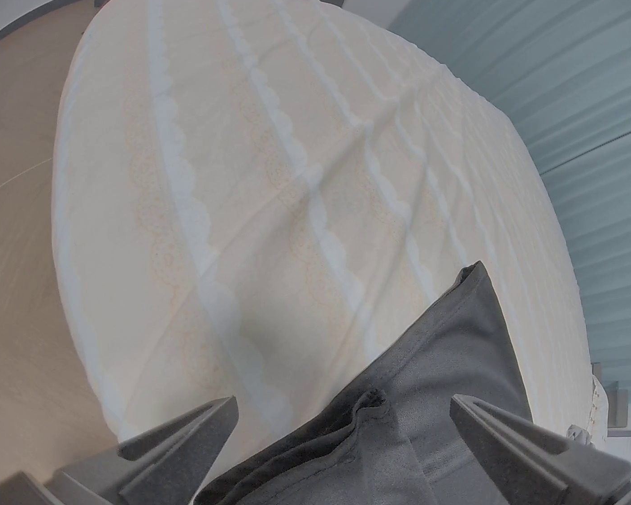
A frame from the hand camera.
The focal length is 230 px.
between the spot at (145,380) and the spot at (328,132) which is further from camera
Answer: The spot at (328,132)
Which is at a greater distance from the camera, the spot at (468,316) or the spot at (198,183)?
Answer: The spot at (468,316)
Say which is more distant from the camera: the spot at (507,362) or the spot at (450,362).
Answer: The spot at (507,362)
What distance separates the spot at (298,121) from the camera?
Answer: 17.8cm
